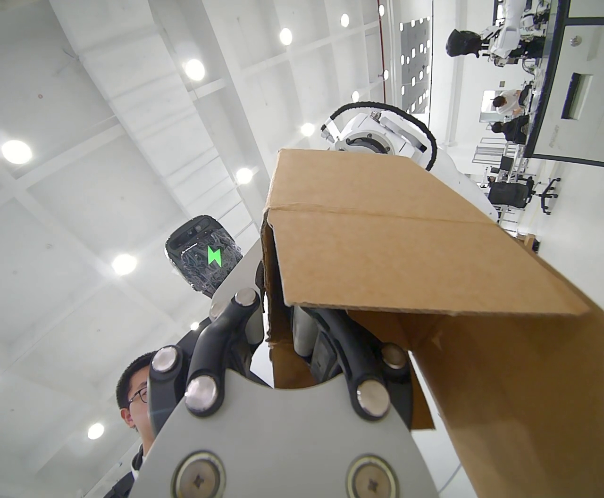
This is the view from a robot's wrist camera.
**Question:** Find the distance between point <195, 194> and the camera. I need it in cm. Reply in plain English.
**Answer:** Somewhere near 355 centimeters.

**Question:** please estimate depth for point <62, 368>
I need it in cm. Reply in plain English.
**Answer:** The depth is 300 centimeters.

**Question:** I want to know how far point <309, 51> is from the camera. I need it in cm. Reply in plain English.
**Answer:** Somewhere near 489 centimeters.

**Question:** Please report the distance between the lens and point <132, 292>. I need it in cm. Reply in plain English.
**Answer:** Maybe 333 centimeters.

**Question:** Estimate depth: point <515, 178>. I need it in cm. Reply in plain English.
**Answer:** Looks like 498 centimeters.

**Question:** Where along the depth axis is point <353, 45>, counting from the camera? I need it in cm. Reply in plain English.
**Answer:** About 584 centimeters.

